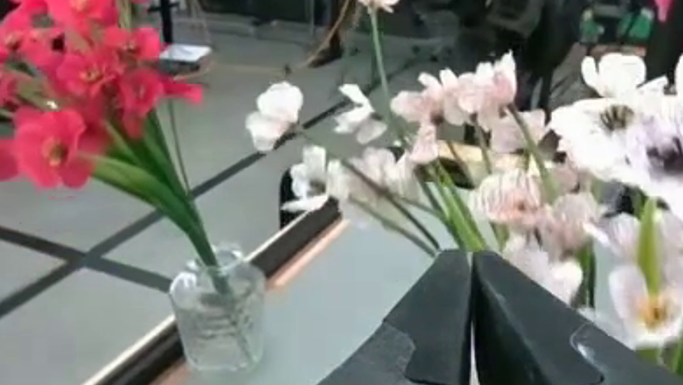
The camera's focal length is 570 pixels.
How far does the spot at (340, 184) lie from the point of view of this shot?
(A) 10.8cm (B) 23.1cm
B

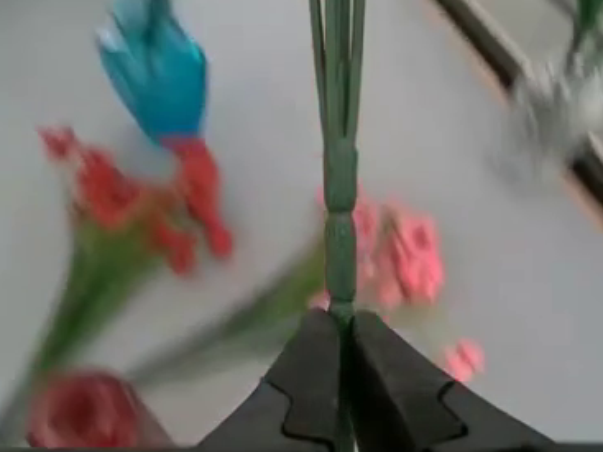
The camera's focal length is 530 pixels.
How far does the spot at (266, 171) lie from the point of view of this shot?
(A) 83.6cm (B) 47.1cm
B

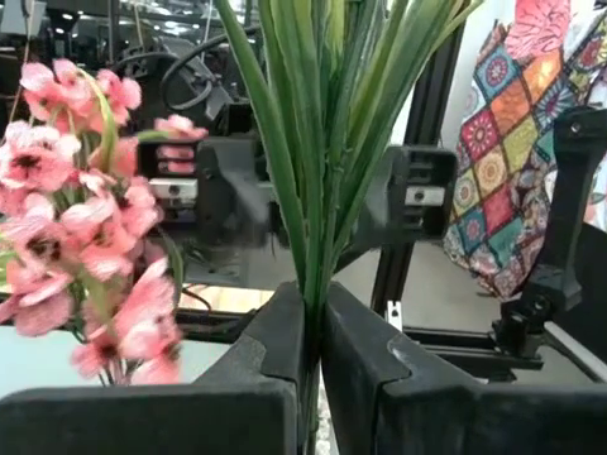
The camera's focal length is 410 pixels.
How far does the spot at (586, 333) lie from the point of view of this shot?
(A) 228.7cm (B) 443.5cm
A

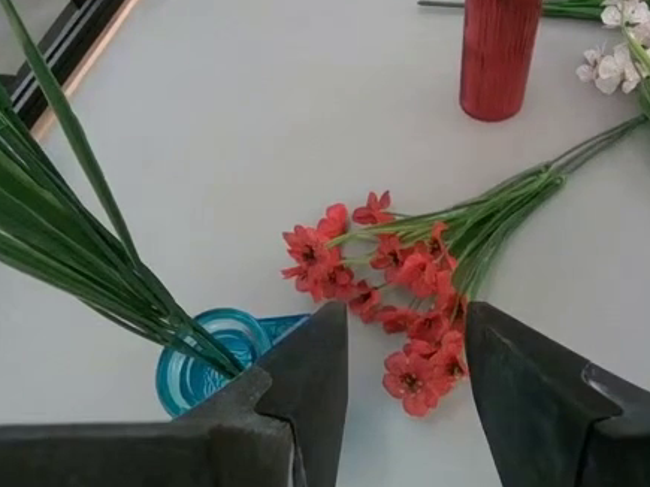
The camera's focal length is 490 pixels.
How far does the spot at (174, 356) lie from the point of view of this shot?
(A) 13.6cm (B) 19.1cm (C) 9.7cm
B

